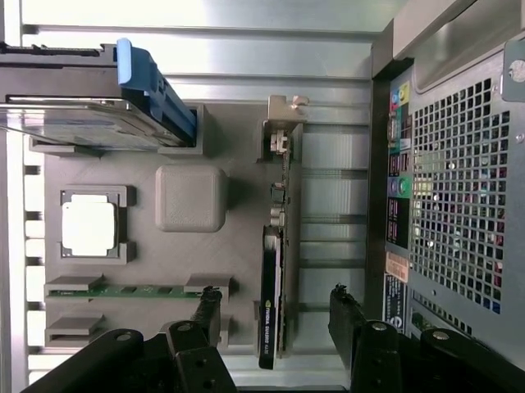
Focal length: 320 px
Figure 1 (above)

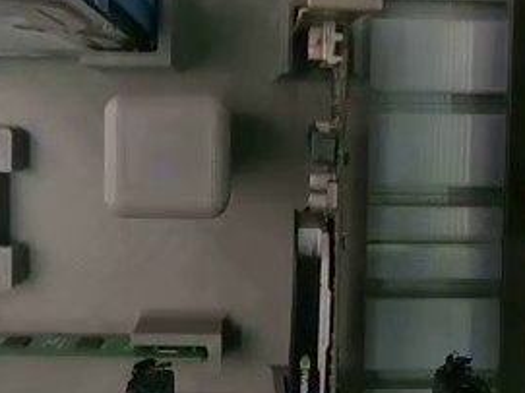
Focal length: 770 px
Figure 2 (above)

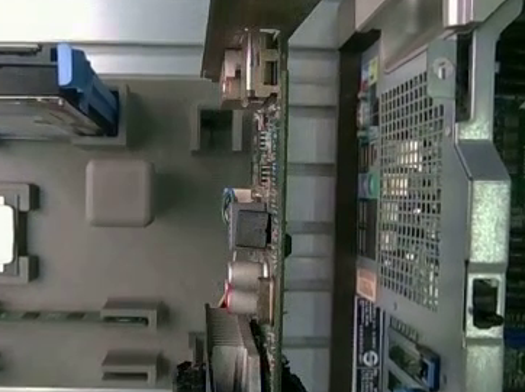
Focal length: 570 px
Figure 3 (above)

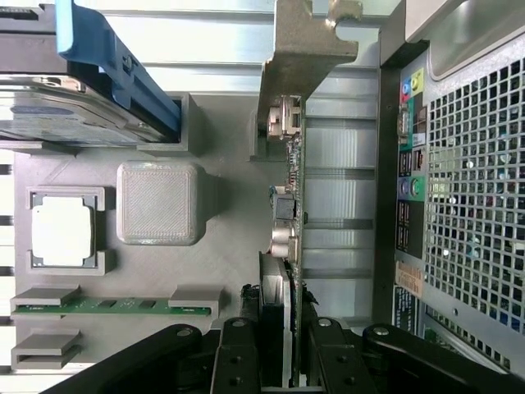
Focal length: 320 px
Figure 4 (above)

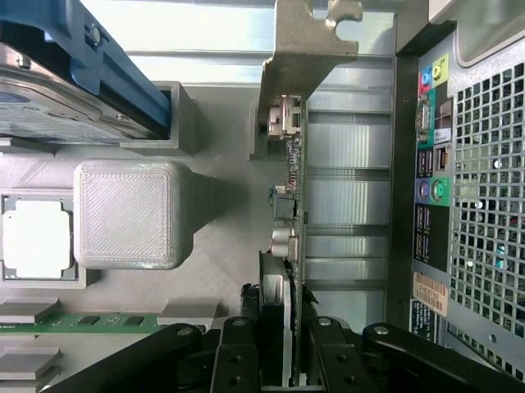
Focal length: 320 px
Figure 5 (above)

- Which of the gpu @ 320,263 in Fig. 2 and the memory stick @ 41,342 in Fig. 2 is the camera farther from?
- That would be the memory stick.
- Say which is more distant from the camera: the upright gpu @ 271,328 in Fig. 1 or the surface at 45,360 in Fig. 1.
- It's the surface at 45,360 in Fig. 1.
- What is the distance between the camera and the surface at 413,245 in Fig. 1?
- Roughly 22.5 centimeters from the viewpoint.
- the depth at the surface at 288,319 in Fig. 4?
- It's 11.5 centimeters away.
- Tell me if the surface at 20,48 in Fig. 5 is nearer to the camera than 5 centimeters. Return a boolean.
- False
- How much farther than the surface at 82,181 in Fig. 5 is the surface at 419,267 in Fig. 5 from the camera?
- Depth difference is 12.4 centimeters.
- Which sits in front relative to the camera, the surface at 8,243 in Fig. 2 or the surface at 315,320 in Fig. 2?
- The surface at 315,320 in Fig. 2 is closest.
